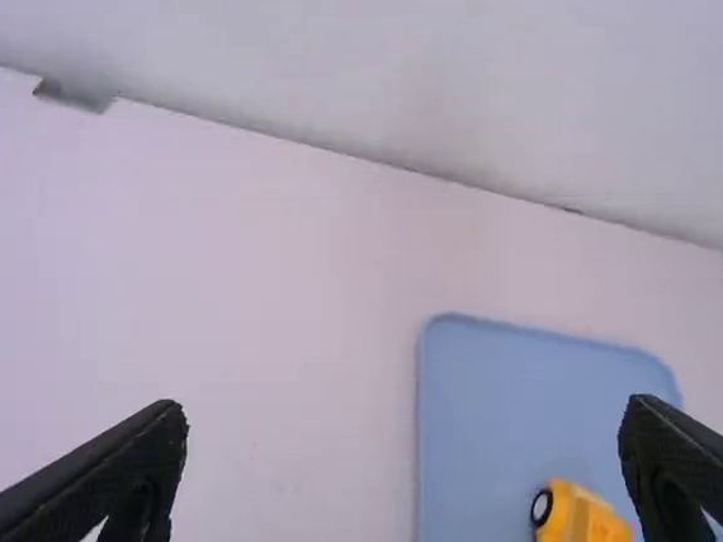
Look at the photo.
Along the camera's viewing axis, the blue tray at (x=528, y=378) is 0.46 meters out.
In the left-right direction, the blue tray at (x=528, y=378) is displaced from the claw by 0.11 meters right.
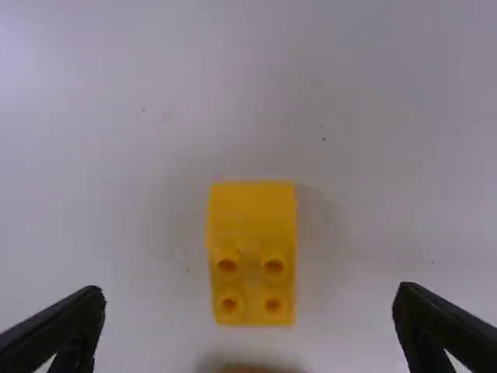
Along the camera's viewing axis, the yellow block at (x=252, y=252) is 0.10 meters out.
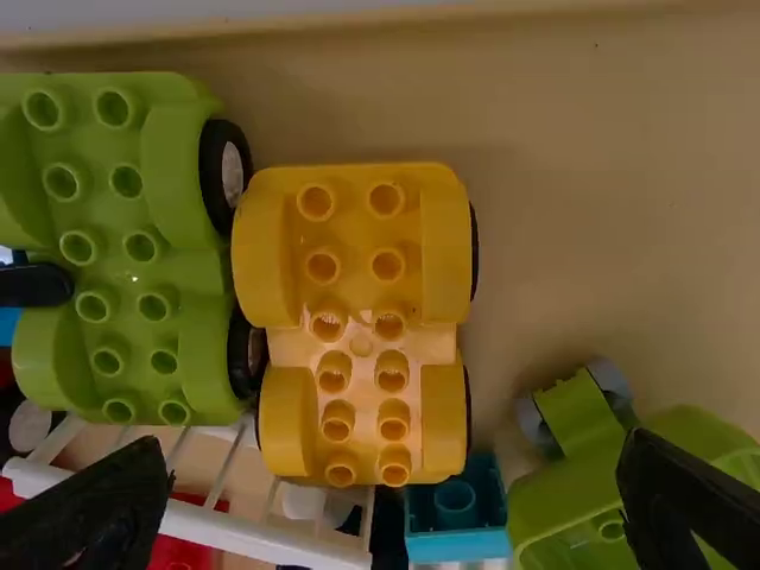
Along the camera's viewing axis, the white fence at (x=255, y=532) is 0.12 meters out.
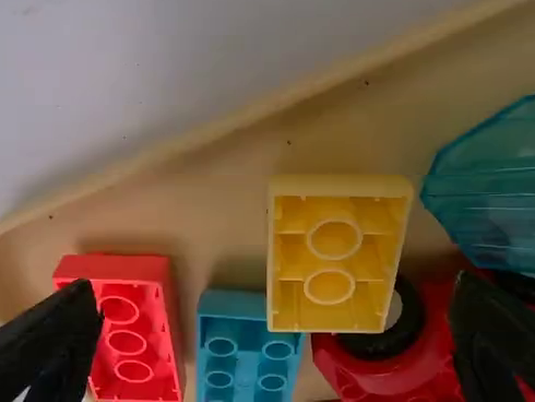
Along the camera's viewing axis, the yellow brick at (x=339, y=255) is 0.11 meters out.
